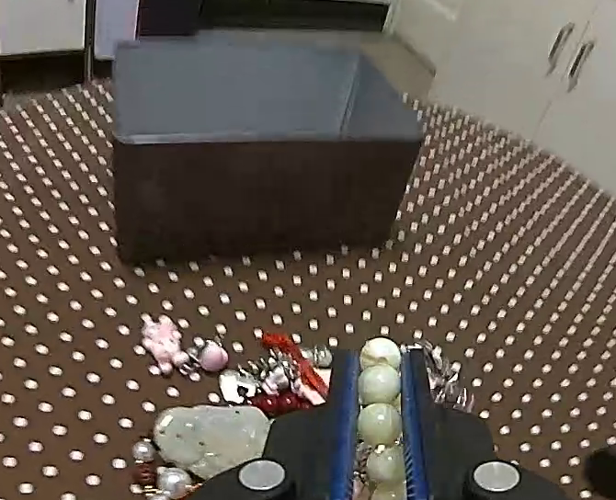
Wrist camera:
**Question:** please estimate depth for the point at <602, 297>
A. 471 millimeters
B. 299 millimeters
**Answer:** B. 299 millimeters

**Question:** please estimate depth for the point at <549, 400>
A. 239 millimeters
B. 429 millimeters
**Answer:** A. 239 millimeters

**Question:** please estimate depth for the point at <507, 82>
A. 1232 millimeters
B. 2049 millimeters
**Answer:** A. 1232 millimeters

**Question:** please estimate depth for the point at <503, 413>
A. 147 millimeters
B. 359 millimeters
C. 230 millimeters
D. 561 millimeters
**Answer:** C. 230 millimeters

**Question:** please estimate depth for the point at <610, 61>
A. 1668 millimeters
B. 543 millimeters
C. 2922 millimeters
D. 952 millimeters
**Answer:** D. 952 millimeters

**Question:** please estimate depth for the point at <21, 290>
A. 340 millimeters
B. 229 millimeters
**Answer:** B. 229 millimeters

